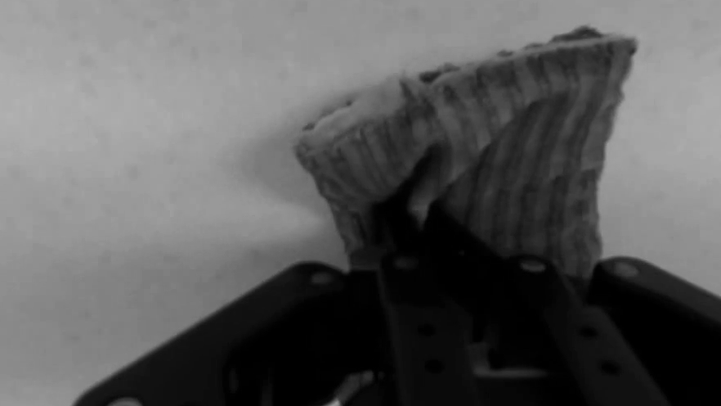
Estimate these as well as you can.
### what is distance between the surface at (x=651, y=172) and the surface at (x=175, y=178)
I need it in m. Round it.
0.14 meters

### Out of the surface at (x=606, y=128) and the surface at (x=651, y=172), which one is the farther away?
The surface at (x=651, y=172)

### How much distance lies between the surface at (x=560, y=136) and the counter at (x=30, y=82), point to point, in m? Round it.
0.13 meters

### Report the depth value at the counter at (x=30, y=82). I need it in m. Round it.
0.15 meters

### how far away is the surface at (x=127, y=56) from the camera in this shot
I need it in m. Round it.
0.15 meters

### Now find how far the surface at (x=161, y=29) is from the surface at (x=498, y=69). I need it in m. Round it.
0.08 meters

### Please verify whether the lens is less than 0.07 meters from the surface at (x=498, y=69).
No

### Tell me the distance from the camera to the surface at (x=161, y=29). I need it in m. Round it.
0.15 meters

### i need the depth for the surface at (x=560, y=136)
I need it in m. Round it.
0.15 meters

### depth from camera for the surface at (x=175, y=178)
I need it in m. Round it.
0.17 meters

